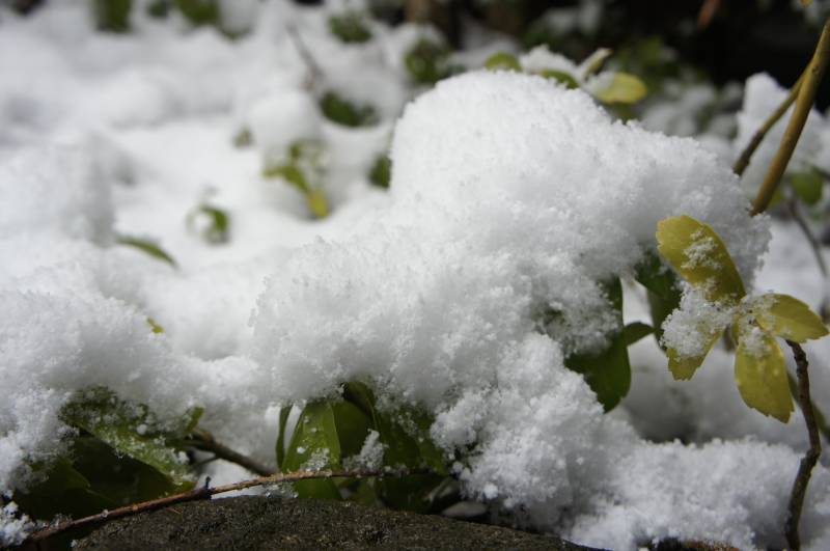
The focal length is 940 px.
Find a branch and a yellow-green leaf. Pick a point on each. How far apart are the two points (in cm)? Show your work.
Branch: at (201, 495), depth ≈ 33.6 cm
Yellow-green leaf: at (700, 258), depth ≈ 34.1 cm
Difference across the image ≈ 19.9 cm
Depth difference = 34.1 − 33.6 = 0.5 cm
Straight-line distance = √(difference across the image² + depth difference²) = √(19.9² + 0.5²) = 19.9 cm
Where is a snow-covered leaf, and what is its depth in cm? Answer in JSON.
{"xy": [131, 431], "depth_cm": 35.8}
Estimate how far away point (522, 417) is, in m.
0.35
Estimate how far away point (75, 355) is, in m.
0.35
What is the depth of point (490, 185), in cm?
38.3
